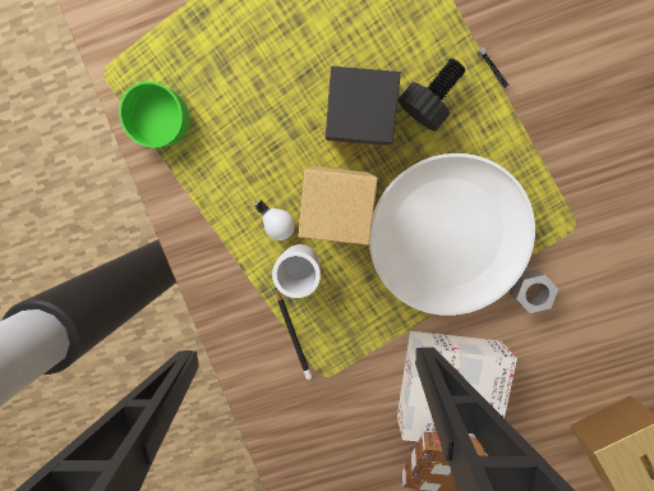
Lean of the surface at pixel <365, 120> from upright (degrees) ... 90°
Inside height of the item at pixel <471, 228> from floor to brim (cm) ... 2 cm
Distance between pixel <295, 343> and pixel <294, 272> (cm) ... 8 cm
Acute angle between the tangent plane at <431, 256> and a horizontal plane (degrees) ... 0°
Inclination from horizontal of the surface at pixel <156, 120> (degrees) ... 0°
